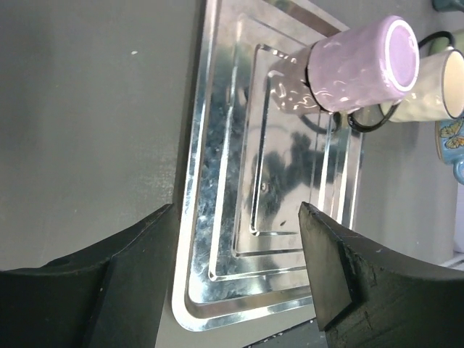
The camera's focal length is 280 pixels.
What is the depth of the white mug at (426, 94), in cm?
36.4
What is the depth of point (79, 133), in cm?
20.4
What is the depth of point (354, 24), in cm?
37.7
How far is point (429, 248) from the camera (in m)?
0.557
